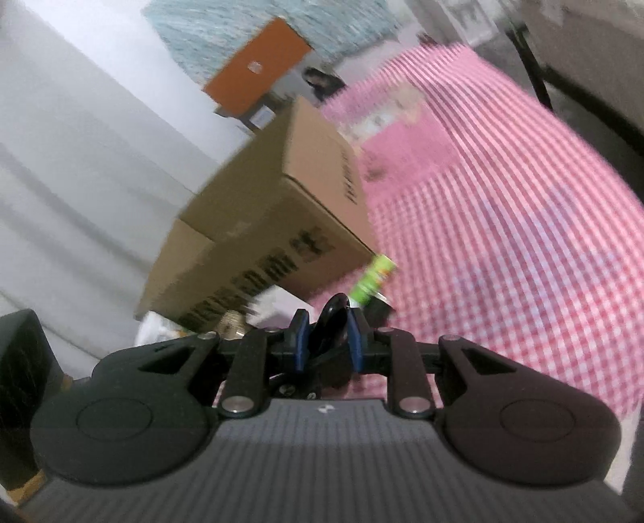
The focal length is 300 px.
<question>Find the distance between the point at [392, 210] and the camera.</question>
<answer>about 30.3 cm</answer>
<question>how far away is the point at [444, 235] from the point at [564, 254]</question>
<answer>about 10.4 cm</answer>
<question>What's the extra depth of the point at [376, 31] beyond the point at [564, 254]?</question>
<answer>about 130.1 cm</answer>
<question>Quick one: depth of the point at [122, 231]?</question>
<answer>about 121.0 cm</answer>
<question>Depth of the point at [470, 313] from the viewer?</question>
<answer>about 19.0 cm</answer>
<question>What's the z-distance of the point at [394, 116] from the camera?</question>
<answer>about 40.5 cm</answer>
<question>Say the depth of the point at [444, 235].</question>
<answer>about 24.2 cm</answer>
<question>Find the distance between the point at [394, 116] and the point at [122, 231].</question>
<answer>about 135.2 cm</answer>
